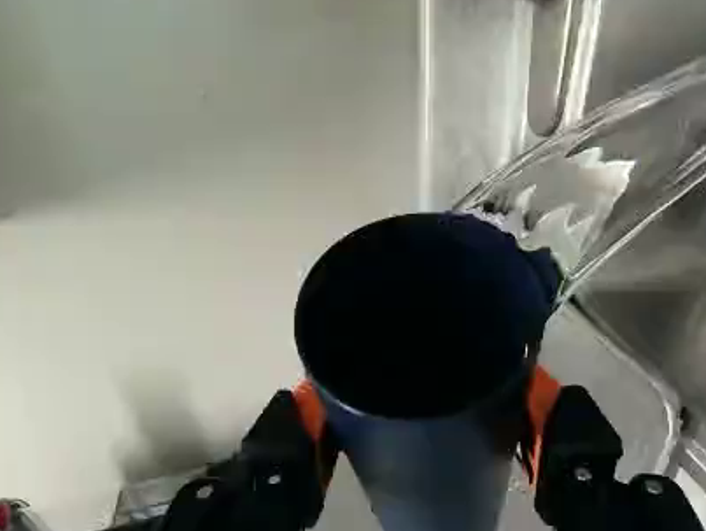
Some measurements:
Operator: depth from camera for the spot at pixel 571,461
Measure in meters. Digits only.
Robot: 0.110
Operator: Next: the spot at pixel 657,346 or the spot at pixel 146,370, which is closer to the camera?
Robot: spot at pixel 657,346
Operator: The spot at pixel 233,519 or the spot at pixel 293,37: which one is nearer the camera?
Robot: spot at pixel 233,519
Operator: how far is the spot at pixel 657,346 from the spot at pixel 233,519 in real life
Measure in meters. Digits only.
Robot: 0.321
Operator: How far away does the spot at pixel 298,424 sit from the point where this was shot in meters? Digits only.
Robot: 0.140
